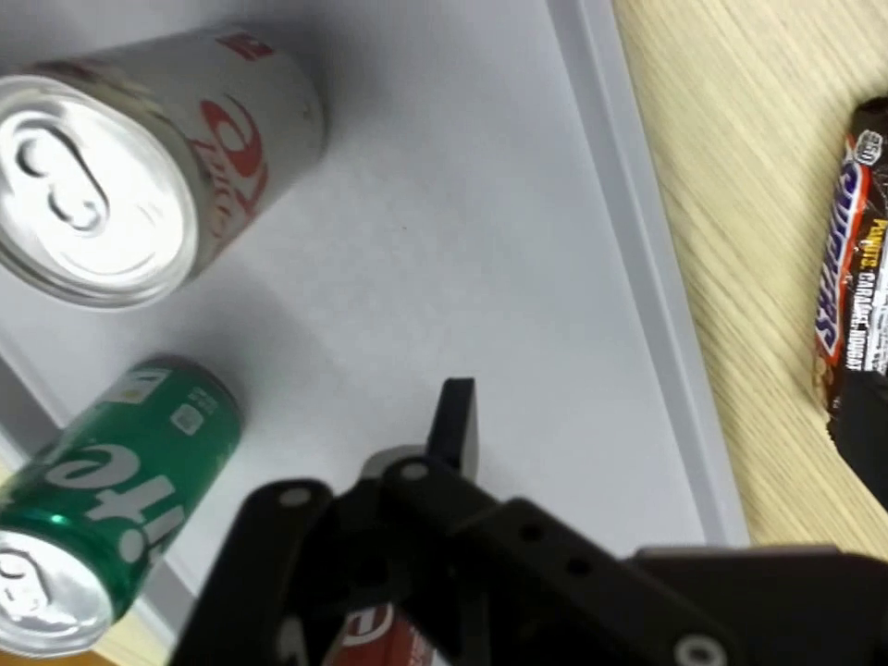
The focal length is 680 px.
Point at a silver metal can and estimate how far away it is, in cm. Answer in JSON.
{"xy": [166, 157], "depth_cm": 14.6}
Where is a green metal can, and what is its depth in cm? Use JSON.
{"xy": [110, 500], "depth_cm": 22.1}
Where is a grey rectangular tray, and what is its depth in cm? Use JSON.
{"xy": [488, 259], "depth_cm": 26.9}
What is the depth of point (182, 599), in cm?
35.4
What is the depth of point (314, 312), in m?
0.28
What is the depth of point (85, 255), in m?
0.16
